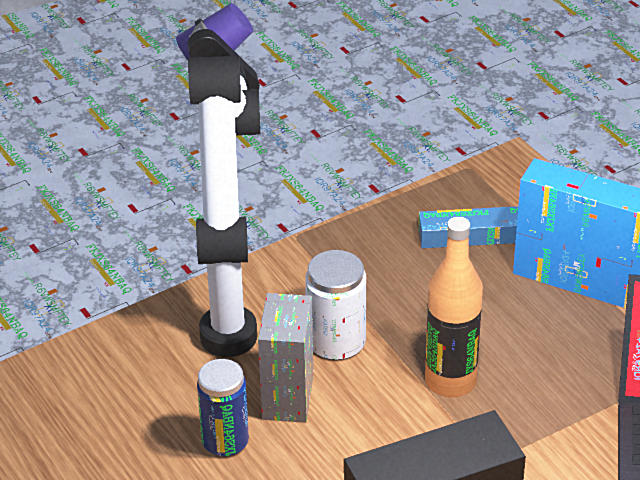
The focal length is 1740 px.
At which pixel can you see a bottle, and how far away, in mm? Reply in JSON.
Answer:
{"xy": [454, 318], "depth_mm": 2431}

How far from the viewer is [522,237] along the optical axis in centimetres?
267.7

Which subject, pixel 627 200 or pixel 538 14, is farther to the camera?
pixel 538 14

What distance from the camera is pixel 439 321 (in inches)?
96.26

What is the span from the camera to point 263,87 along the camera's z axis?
4610 millimetres

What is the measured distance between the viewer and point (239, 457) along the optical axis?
2.455 m

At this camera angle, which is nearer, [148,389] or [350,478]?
[350,478]

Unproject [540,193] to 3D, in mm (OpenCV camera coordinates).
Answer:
(330, -70, 2606)

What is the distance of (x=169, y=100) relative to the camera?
4.573m

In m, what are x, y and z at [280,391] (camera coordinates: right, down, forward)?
(-0.056, 0.214, 2.464)

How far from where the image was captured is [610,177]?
431.0 cm

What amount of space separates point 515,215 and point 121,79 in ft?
6.832

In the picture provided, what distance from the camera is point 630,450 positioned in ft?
8.001

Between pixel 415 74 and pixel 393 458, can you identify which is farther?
pixel 415 74

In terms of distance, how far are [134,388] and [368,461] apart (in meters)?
0.400

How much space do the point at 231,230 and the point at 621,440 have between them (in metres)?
0.625

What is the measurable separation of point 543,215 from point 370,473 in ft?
1.725

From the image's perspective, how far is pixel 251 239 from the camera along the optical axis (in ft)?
13.628
